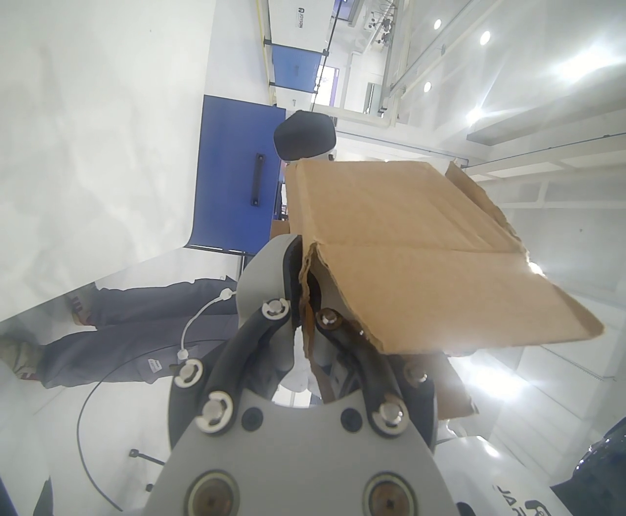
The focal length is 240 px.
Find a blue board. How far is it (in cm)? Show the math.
Pixel: (235, 131)
Edge pixels: (229, 250), (245, 102)
Apparent size = √((245 − 229)² + (250 − 102)²) = 149 px
Physical size ≈ 39.7 cm
Distance from the camera = focal length × physical size ÷ apparent size = 240 × 39.7 ÷ 149 = 63.9 cm
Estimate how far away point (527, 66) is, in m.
3.402
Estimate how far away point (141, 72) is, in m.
0.300
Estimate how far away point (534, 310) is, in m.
0.085
